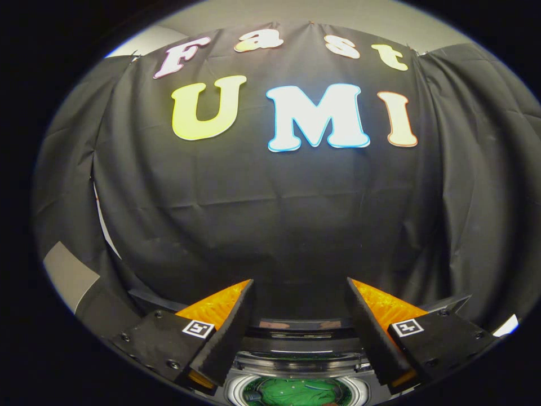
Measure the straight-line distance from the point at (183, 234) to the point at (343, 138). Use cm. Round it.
74 centimeters
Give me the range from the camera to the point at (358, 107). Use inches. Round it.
22 inches
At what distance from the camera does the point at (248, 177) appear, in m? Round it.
0.64 meters
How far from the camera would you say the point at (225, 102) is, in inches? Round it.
24 inches
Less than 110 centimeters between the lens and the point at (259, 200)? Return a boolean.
true
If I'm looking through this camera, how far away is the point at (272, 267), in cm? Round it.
70 centimeters
